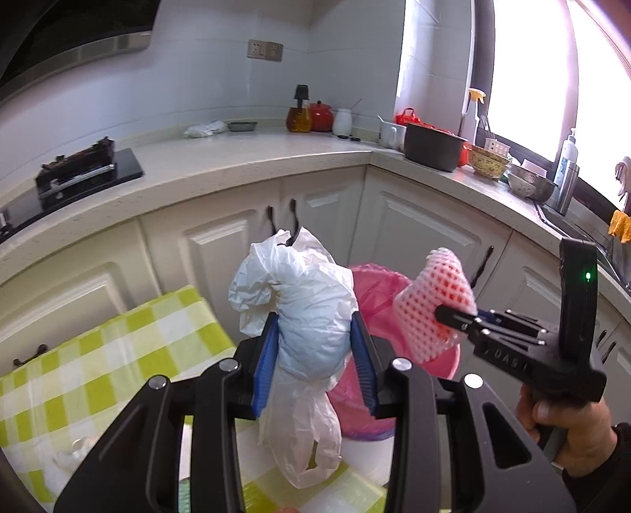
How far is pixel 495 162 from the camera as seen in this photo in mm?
553

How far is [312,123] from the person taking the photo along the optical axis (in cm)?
83.2

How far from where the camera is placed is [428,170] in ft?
1.697

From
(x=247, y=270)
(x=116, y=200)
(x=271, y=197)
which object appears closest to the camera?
(x=247, y=270)

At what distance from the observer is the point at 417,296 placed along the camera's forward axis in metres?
0.217

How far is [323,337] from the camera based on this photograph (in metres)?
0.104

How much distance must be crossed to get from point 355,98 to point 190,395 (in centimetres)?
102.8

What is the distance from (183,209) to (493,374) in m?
0.924

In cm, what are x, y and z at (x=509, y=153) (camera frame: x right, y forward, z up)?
(87.9, 75.0, 47.9)

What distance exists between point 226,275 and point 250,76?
842mm

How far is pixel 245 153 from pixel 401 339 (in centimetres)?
47.2

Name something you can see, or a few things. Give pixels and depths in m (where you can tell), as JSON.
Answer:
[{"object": "pink-lined bin", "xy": [379, 284], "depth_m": 0.392}, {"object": "crumpled white plastic bag", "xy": [312, 300], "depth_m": 0.110}, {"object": "net", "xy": [434, 312]}]

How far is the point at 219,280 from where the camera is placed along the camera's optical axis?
1.650 ft

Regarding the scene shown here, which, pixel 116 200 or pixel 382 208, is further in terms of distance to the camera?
pixel 382 208

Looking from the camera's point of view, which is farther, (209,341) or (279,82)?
(279,82)

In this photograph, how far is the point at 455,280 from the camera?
21.1 cm

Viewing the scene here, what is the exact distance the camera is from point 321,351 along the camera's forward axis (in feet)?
0.342

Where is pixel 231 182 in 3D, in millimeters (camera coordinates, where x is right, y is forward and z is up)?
(-139, 380, 130)
